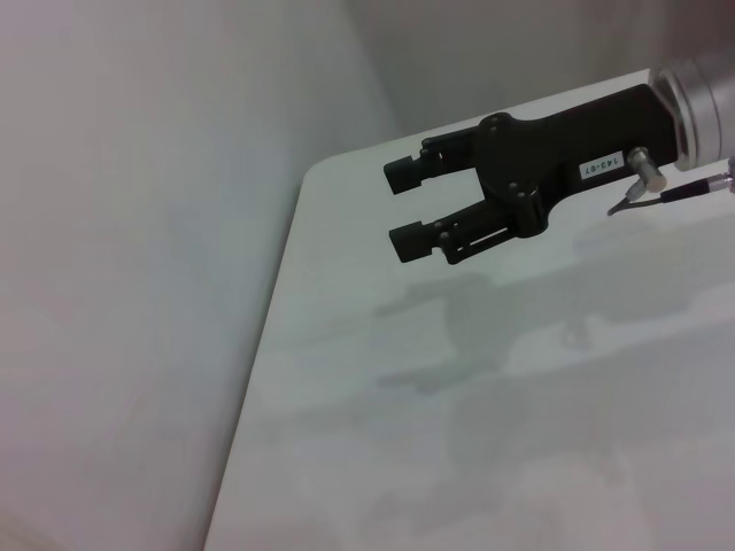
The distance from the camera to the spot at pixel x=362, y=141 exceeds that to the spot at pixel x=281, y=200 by 0.248m.
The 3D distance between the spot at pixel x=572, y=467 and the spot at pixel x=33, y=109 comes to 0.338m.
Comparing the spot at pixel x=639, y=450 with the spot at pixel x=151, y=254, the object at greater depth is the spot at pixel x=151, y=254.
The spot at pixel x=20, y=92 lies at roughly 0.356m from the camera.
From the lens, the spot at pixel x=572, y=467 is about 0.377m away.
